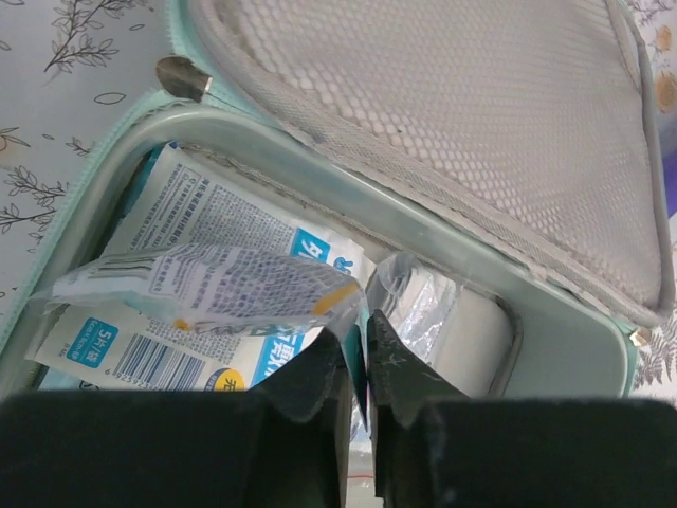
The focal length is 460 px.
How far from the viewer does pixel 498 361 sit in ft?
0.916

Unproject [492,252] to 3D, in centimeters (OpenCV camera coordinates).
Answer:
(6.0, -0.1, 17.3)

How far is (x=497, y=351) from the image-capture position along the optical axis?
27.8cm

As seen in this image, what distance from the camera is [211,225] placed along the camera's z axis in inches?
7.11

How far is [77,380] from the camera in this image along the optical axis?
0.164 m

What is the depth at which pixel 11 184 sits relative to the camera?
0.182 m

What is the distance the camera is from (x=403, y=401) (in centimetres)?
7.3

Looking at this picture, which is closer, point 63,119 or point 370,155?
point 370,155

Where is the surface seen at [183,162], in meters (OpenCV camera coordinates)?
(-0.059, -0.035, 0.178)

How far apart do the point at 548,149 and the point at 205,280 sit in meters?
0.151

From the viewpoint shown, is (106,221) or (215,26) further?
(106,221)

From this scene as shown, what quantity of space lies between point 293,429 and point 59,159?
0.184 m

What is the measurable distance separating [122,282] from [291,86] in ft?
0.223

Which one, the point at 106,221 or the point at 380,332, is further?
the point at 106,221

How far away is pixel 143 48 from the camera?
194 mm

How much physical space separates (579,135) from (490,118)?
0.215ft

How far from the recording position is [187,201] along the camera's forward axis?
6.99 inches

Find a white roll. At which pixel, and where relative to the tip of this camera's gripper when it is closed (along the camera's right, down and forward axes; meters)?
(451,324), offset (0.058, 0.020, 0.109)
